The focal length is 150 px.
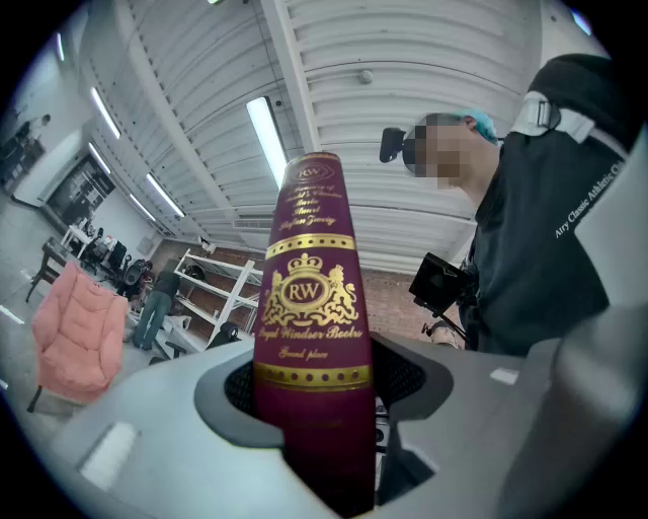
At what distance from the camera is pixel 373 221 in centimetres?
203.3

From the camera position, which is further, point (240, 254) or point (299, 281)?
point (240, 254)

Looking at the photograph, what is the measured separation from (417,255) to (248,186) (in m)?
2.957

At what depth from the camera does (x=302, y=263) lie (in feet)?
0.275

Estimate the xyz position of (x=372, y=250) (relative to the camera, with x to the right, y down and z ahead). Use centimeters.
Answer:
(83.5, -13.4, 255.6)

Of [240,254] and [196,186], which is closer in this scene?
[196,186]

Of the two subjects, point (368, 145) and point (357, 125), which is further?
point (368, 145)

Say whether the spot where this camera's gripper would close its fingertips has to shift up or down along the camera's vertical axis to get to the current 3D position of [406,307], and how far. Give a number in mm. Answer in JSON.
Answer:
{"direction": "down", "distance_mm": 659}

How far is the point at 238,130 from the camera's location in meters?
1.364

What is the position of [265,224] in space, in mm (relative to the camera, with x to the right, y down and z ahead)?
(-949, -563, 2400)

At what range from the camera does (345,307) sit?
0.076 m

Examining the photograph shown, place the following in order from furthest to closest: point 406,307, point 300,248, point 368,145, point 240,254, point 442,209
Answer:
point 240,254, point 406,307, point 442,209, point 368,145, point 300,248

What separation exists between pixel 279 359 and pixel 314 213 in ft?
0.283

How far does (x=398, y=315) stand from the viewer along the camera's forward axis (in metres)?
1.971

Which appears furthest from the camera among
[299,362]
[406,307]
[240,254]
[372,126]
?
[240,254]

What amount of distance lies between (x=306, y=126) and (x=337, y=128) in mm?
323

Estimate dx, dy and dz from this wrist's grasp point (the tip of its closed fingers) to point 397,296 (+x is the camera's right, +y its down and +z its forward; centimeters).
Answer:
(110.0, 51.4, 202.0)

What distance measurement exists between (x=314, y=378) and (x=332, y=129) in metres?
1.751

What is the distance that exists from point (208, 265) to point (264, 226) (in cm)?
149.6

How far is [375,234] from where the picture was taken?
87.59 inches

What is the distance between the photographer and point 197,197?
8.606 ft

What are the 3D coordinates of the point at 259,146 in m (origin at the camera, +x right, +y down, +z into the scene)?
(-0.770, -1.358, 1.529)

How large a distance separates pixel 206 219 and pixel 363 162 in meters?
3.937

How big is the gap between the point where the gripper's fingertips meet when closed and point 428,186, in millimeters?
1924

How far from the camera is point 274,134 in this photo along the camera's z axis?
41.04 inches

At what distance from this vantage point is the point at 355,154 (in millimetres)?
1387

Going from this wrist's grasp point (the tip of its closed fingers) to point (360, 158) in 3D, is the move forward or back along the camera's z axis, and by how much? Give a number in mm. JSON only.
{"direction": "forward", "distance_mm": 1299}
